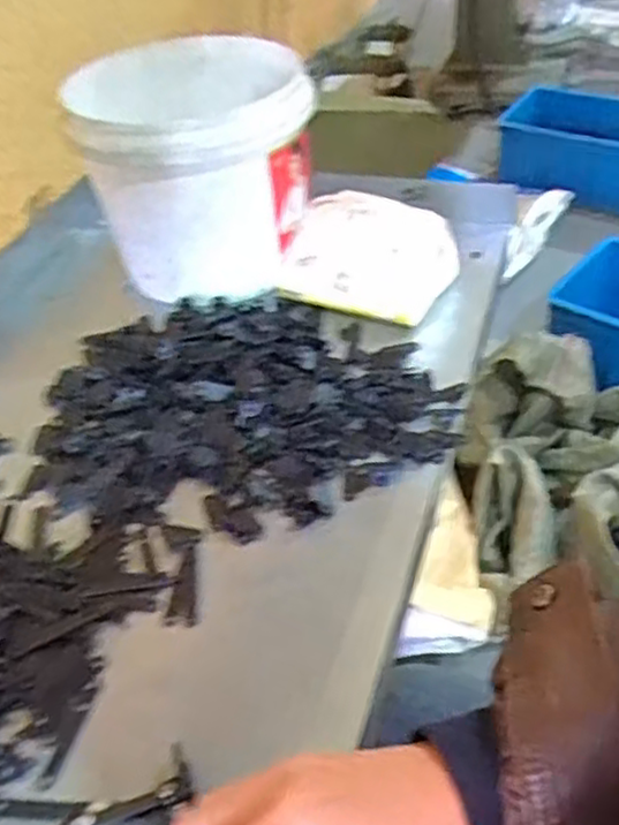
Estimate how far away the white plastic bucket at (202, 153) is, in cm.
65.8
